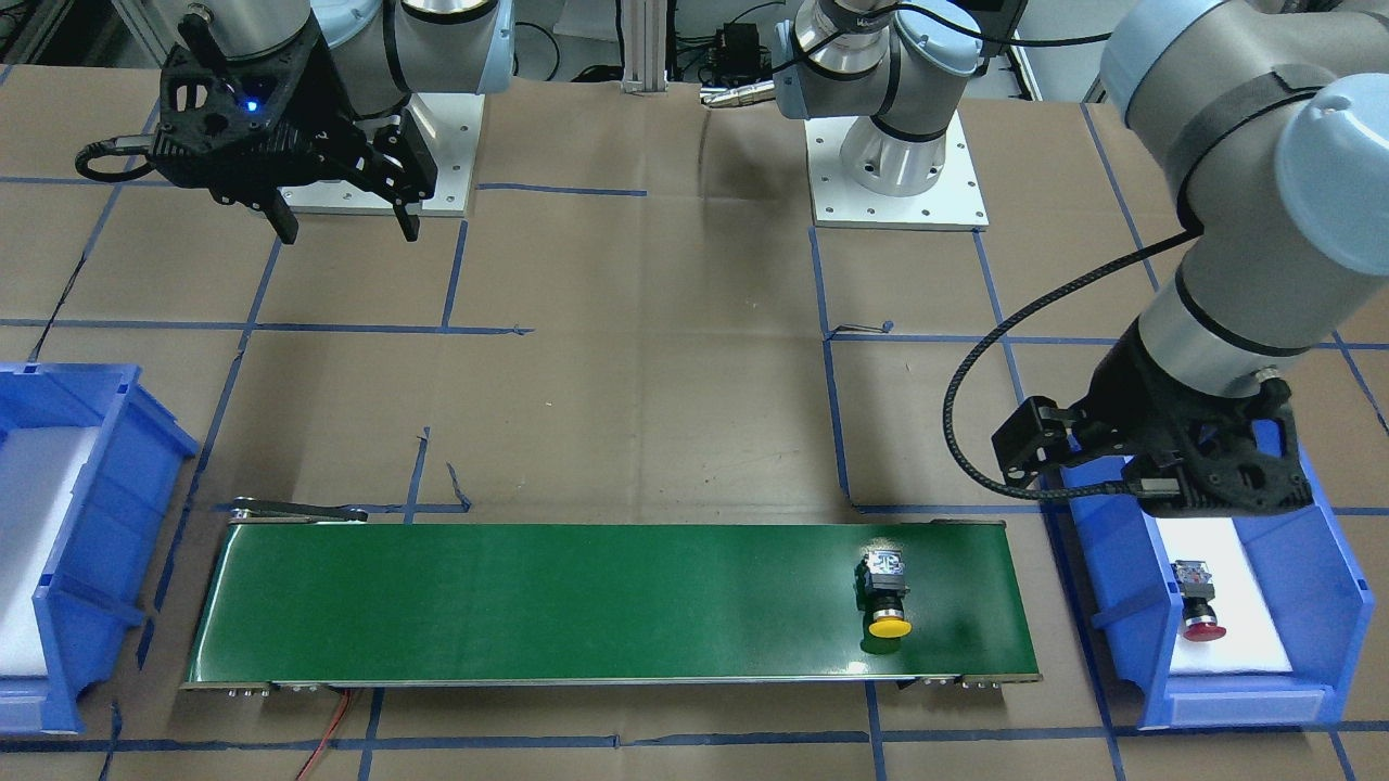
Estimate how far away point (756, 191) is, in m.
1.099
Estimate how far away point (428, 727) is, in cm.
73.3
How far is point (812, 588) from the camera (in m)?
0.751
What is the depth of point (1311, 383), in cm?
98.9
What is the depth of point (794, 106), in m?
0.949
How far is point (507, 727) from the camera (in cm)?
73.8
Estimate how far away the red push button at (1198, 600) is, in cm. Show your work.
Opposite edges: (1191, 560), (1205, 640)
Actual size ≈ 8.1 cm
Size in the image = √((1205 − 1191)² + (640 − 560)²) = 81 px
Focal length ≈ 760 px
Depth = focal length × actual size ÷ size in the image = 760 × 8.1 ÷ 81 = 76.0 cm
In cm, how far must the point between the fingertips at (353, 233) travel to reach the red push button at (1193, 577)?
86.7
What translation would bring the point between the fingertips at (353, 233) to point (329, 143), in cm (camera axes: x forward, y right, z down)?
-8.5, 2.3, -4.0
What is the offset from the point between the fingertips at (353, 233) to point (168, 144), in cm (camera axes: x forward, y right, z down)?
-17.7, -1.7, -0.9
